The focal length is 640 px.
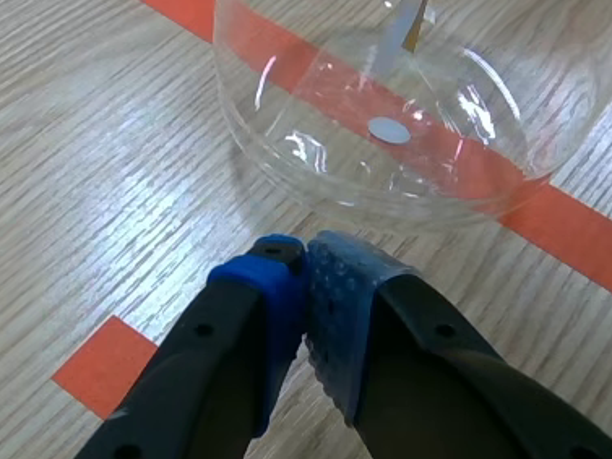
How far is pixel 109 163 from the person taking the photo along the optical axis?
0.170 metres

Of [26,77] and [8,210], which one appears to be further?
[26,77]

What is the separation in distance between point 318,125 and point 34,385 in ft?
0.330

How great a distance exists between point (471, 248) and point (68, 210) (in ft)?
0.339

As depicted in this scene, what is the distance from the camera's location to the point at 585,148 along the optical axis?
0.184m

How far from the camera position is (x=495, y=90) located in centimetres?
19.4

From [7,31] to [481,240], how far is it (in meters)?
0.157

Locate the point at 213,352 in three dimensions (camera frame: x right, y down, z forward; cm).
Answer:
(-1.2, 1.6, 8.4)

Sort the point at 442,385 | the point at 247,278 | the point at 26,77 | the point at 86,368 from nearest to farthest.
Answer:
the point at 442,385 < the point at 247,278 < the point at 86,368 < the point at 26,77

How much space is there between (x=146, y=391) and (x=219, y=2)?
161mm

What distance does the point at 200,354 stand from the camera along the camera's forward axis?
83 mm

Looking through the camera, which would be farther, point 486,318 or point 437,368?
point 486,318

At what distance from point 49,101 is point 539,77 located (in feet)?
0.481

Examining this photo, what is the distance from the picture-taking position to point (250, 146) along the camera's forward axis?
175mm

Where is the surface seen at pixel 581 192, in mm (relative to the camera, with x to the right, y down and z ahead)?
(73, -10, 176)

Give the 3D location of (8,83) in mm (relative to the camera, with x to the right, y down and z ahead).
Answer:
(-89, -44, 184)

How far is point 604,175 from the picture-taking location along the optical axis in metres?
0.179

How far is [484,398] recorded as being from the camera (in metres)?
0.076

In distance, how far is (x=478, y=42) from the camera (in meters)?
0.205

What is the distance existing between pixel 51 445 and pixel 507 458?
9.7 centimetres

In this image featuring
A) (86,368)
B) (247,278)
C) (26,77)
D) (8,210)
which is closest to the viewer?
(247,278)

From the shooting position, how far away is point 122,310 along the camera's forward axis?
14.7cm

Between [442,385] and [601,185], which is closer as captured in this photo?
[442,385]
